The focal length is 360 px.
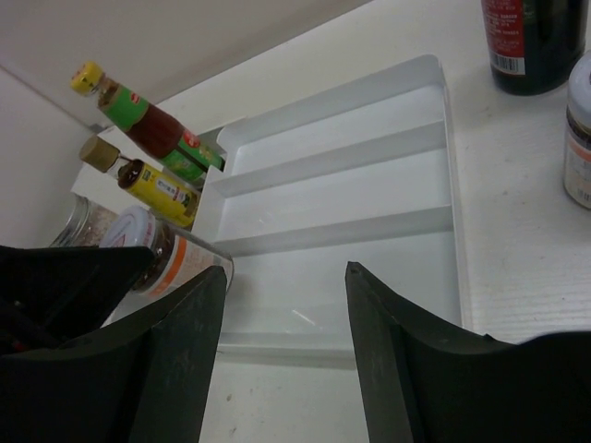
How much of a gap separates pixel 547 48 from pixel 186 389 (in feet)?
1.03

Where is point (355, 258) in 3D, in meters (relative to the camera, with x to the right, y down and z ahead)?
(0.051, 0.029, 0.313)

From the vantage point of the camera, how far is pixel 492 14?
0.831 feet

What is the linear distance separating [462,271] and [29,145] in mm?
863

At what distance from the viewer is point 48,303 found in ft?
0.67

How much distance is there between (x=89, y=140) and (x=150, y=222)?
15.8cm

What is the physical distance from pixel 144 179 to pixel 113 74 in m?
0.45

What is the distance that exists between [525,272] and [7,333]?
12.05 inches

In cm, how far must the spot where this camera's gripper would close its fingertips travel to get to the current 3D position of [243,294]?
22.3

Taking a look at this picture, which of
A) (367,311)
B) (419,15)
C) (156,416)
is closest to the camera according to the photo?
(156,416)

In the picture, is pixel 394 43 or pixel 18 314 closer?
pixel 18 314

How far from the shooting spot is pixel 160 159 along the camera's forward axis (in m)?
0.41

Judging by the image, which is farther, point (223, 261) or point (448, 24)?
point (448, 24)

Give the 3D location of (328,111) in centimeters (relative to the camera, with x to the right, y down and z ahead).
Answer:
(3.5, -12.7, 40.6)

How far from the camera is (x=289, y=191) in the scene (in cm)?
39.3

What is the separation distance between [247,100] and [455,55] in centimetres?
28.8

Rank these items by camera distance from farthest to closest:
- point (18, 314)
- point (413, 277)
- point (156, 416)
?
point (413, 277) → point (18, 314) → point (156, 416)

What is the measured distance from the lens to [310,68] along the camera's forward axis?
0.48 meters

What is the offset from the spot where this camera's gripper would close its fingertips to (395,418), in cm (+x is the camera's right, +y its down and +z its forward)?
(2.7, 2.4, -6.9)

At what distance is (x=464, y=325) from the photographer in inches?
9.25

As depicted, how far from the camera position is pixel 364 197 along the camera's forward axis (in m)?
0.34

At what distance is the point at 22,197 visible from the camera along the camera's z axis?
2.386 feet

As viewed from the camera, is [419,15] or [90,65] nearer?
[90,65]

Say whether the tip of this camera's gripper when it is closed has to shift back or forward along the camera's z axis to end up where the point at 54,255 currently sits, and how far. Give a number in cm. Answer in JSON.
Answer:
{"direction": "forward", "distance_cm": 5.6}

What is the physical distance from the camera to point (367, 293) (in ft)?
0.35

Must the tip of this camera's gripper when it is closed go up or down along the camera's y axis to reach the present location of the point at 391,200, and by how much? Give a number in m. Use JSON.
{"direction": "up", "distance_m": 0.040}

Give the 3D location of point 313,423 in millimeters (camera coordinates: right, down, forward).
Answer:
(12, 150, 272)
